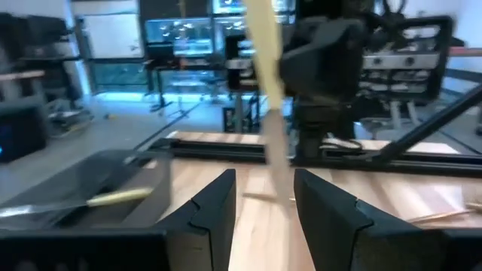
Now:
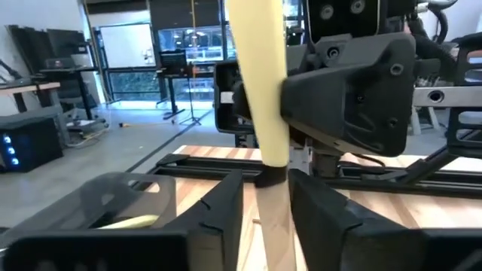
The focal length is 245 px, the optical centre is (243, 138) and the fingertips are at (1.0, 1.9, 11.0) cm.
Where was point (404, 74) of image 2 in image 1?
[355, 48]
